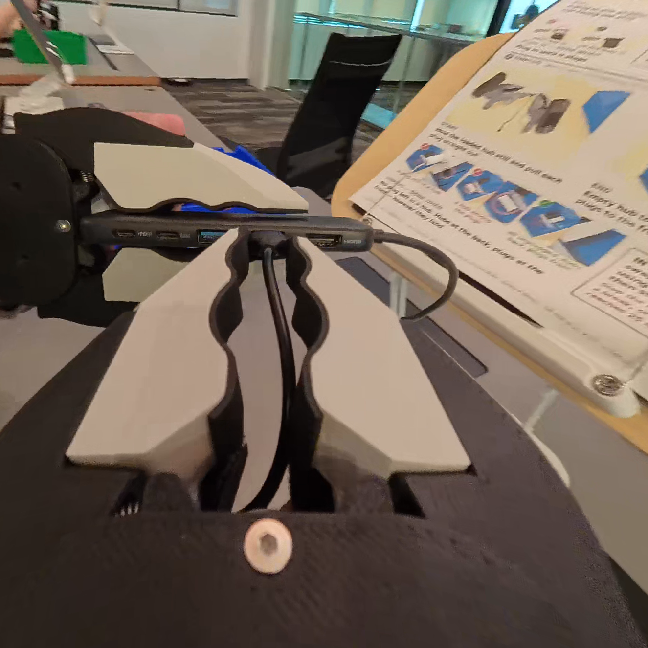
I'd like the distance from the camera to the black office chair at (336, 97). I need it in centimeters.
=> 119.1 cm.
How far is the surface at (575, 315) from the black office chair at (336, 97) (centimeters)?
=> 118.5 cm.
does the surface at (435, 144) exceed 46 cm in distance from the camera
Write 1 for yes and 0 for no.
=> 0
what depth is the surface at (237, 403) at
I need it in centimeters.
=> 9.2 cm.
